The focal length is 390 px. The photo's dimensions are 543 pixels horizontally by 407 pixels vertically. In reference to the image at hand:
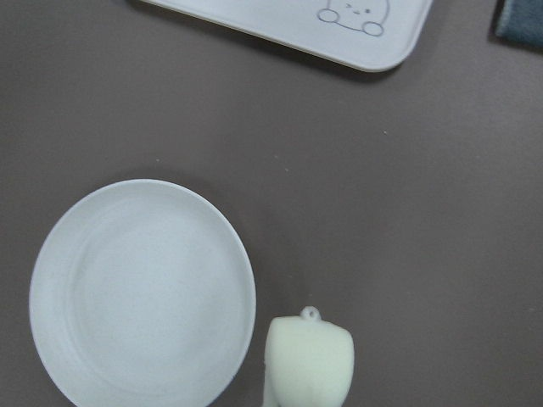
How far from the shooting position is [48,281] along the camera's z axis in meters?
0.335

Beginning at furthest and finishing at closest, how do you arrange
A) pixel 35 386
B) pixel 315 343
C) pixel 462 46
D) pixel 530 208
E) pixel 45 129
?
pixel 45 129 > pixel 35 386 > pixel 462 46 > pixel 530 208 > pixel 315 343

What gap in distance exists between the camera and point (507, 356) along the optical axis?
294 millimetres

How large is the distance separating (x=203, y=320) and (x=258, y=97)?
20.0cm

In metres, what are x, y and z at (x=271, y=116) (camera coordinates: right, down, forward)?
(-0.001, -0.077, 0.351)

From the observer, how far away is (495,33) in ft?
1.062

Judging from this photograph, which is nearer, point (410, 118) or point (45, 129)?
point (410, 118)

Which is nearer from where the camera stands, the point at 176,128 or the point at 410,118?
the point at 410,118

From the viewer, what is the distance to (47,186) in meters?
0.381

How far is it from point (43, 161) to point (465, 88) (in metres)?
0.393

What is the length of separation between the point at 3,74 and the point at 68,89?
0.267 feet

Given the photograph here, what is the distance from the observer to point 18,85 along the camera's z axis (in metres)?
0.404

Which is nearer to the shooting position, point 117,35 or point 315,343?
point 315,343

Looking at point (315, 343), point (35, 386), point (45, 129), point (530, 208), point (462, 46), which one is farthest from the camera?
point (45, 129)

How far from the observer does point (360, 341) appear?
0.311 meters

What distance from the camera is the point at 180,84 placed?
37.1 centimetres

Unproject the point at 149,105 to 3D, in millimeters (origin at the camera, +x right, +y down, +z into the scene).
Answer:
(-117, -92, 374)

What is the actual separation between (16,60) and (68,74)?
0.066 meters

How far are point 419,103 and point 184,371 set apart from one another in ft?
0.972

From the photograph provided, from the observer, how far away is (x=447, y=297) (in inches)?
12.04

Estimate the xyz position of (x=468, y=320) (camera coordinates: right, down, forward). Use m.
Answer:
(0.151, 0.091, 0.302)

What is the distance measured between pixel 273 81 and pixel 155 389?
0.926 feet

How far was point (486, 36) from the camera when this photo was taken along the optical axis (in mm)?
326
